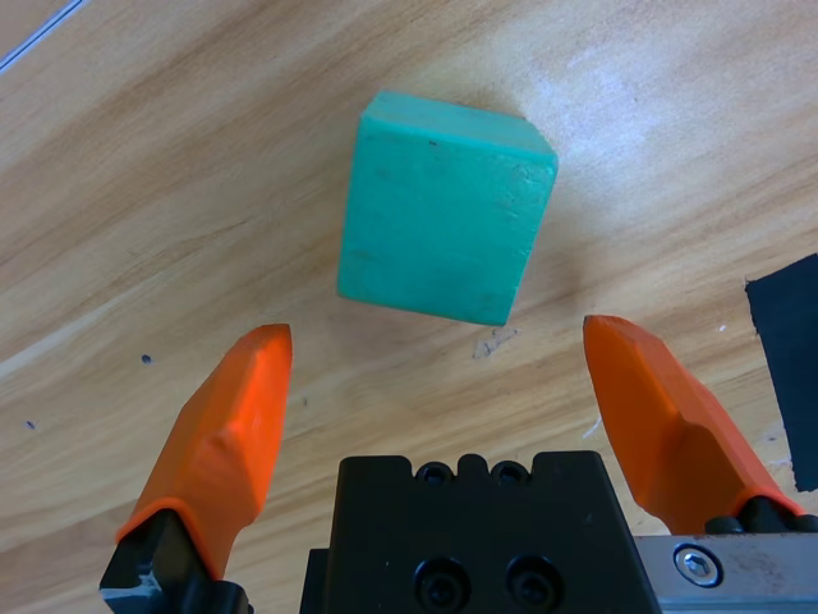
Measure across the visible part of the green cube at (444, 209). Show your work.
True size ≈ 4.0 cm
Edge pixels: (348, 191), (539, 228)
Size in pixels = sqrt((539 - 348)^2 + (228 - 191)^2) = 195 px
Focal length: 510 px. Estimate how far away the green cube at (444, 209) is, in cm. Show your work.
Depth = focal length * true size / size in pixels = 510 * 4.0 / 195 = 10.5 cm
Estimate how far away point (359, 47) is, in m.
0.125
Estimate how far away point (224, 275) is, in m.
0.160
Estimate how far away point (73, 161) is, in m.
0.144
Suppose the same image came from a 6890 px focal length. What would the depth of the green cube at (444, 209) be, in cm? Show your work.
Depth = focal length * true size / size in pixels = 6890 * 4.0 / 195 = 141.3 cm
